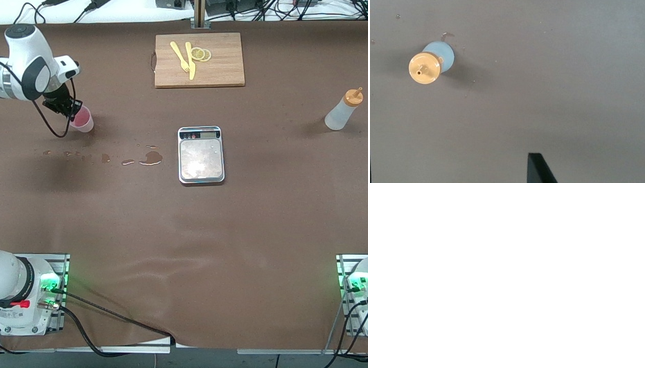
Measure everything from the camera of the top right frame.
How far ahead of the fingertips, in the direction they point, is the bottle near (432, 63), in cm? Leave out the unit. 28.7
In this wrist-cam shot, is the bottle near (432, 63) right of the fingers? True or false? false
